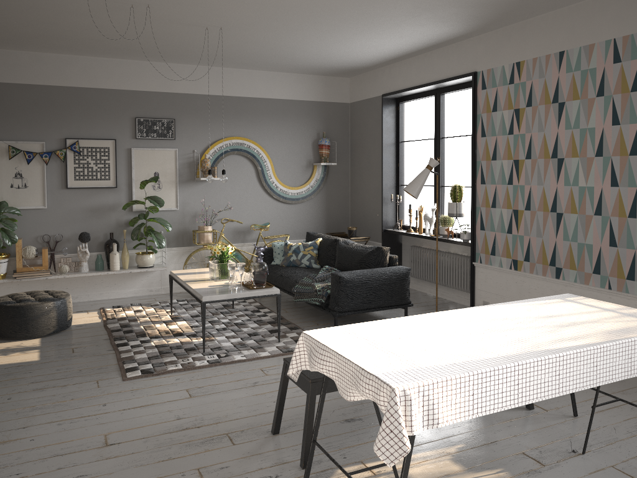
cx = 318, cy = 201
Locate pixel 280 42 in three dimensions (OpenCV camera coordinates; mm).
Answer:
(-414, -1747, 6060)

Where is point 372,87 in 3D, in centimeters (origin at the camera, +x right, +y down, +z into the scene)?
(76, -160, 771)

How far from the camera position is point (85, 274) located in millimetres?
6523

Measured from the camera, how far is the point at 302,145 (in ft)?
26.3

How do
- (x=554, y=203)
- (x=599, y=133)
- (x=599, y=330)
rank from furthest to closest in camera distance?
(x=554, y=203) > (x=599, y=133) > (x=599, y=330)

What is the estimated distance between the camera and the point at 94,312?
20.4ft

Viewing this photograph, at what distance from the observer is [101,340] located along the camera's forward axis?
17.0ft

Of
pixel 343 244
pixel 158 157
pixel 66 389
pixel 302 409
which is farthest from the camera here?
pixel 158 157

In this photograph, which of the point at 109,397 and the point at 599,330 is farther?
the point at 109,397

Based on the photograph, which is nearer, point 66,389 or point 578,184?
point 66,389

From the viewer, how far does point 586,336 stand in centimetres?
258

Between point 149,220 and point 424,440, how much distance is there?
4748 millimetres

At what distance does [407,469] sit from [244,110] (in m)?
6.14

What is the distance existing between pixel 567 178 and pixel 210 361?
11.3 feet

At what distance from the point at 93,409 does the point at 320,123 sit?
5.36 m

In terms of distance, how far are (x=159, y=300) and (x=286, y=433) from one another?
3924mm

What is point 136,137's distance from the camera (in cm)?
697

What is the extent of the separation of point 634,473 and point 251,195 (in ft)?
18.7

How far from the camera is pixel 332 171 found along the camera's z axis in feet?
27.0

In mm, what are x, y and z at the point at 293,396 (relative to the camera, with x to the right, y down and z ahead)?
(-172, 1363, 3852)

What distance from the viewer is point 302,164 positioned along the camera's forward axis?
8017 millimetres

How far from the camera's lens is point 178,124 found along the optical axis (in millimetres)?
7223

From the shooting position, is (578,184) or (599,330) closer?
(599,330)
